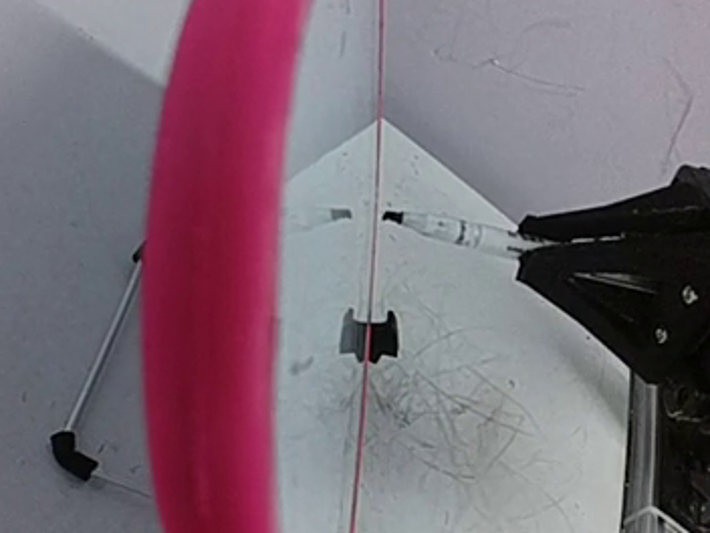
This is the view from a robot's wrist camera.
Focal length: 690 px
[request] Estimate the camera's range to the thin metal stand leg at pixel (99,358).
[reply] Roughly 0.33 meters
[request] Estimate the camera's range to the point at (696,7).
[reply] Roughly 0.57 meters
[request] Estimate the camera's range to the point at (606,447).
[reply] Roughly 0.53 meters
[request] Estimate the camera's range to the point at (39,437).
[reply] Roughly 0.28 meters
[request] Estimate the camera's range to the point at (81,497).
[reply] Roughly 0.28 meters
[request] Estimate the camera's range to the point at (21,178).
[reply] Roughly 0.38 meters
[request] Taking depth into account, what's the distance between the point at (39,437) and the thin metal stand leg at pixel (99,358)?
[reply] Roughly 0.06 meters
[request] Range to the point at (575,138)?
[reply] Roughly 0.67 meters
